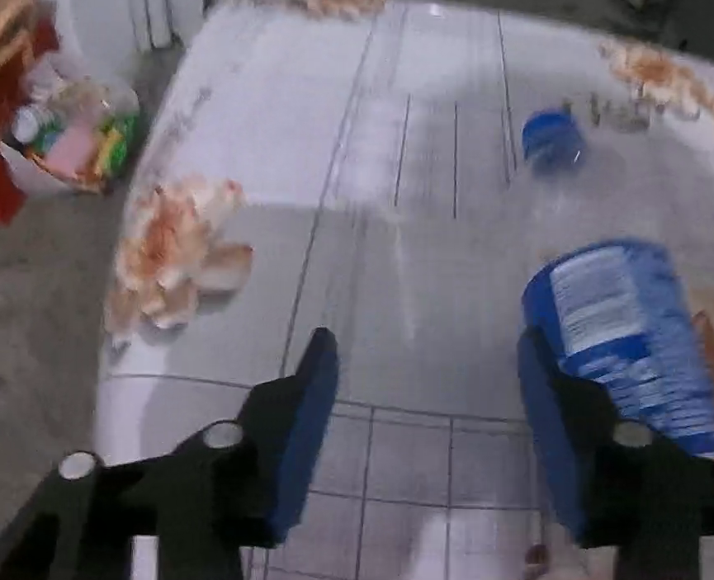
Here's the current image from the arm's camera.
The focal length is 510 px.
camera range gap the white flowered tablecloth seen at x=394, y=204 over point x=367, y=330 (m) ... 0.04
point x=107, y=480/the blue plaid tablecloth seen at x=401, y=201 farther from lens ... blue plaid tablecloth not visible
